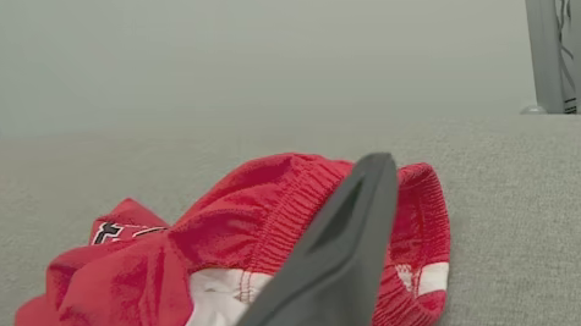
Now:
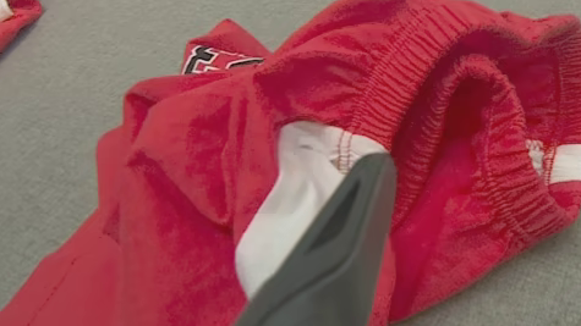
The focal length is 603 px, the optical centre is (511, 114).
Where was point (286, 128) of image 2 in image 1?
[195, 275]
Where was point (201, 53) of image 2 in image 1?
[107, 228]
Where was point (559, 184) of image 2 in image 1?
[426, 295]
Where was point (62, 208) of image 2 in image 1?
out of view
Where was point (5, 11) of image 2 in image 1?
out of view
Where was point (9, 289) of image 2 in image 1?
out of view
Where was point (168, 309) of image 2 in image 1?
out of view
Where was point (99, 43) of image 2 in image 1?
out of view
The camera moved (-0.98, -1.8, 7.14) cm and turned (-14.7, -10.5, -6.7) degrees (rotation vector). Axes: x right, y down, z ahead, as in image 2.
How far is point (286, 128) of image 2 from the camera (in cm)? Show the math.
Match in image 1: (195, 275)
Lens distortion: small
With the camera's turn undone = (195, 275) rotated by (14.7, 10.5, 6.7) degrees = (325, 83)
Disparity in y = 83 − 128 = -45 px
Pixels from centre = 83 − 114 = -31 px
Depth = (focal length × move down − pixels from centre × move ahead) / disparity = (603 × (-1.8) − (-31) × 7.14) / (-45) = (-1085.4 − (-221.34)) / (-45) = -864.06 / (-45) = 19.2 cm
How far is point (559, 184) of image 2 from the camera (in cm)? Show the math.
Match in image 1: (426, 295)
Lens distortion: small
With the camera's turn undone = (426, 295) rotated by (14.7, 10.5, 6.7) degrees = (528, 130)
Disparity in y = 130 − 184 = -54 px
Pixels from centre = 130 − 114 = 16 px
Depth = (focal length × move down − pixels from centre × move ahead) / disparity = (603 × (-1.8) − 16 × 7.14) / (-54) = (-1085.4 − 114.24) / (-54) = -1199.64 / (-54) = 22.2 cm
